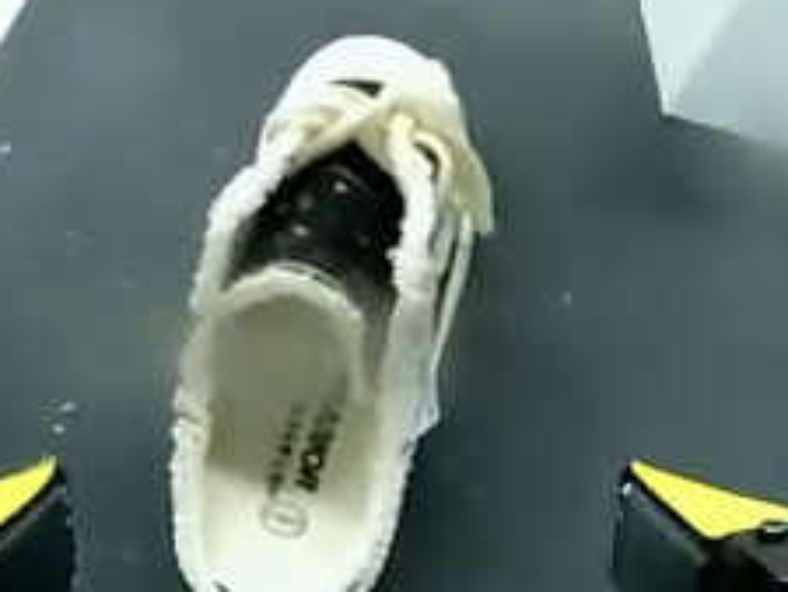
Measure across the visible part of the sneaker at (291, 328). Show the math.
Real size ≈ 7.9 cm
Endpoints: (193, 300), (435, 369)
Size in the image = √((435 - 193)² + (369 - 300)²) = 252 px
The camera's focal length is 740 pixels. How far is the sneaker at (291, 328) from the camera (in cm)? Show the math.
Distance from the camera = focal length × real size / size in the image = 740 × 7.9 / 252 = 23.2 cm
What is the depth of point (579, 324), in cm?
33.4
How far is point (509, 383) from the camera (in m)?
0.314
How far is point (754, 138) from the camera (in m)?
0.418
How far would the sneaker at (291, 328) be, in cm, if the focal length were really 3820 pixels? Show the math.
Distance from the camera = focal length × real size / size in the image = 3820 × 7.9 / 252 = 119.8 cm
